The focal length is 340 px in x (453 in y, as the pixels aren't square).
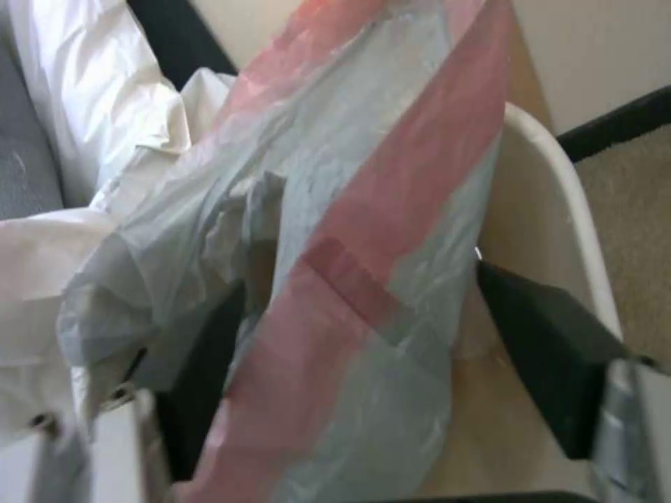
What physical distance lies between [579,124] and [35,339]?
2.670 feet

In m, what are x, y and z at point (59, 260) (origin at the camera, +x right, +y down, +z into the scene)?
(-0.264, 0.005, 0.322)

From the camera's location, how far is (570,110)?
0.60 m

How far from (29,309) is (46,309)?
0.048ft

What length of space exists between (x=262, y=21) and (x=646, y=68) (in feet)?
2.19

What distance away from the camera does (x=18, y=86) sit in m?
0.54

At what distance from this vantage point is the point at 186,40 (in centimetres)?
66.7

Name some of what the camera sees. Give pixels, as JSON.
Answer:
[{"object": "bag", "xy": [363, 230]}]

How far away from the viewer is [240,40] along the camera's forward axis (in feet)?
2.35

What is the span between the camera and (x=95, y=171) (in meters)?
0.58

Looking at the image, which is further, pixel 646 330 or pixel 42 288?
pixel 646 330

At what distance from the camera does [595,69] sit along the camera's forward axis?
0.56 metres

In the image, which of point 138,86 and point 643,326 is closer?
point 643,326

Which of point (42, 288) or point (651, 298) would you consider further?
point (651, 298)

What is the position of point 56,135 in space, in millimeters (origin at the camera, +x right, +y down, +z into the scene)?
(-480, -153, 576)

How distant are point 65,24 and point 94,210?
0.851 feet

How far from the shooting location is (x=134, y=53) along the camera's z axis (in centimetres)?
58.1

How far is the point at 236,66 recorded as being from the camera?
2.431 ft
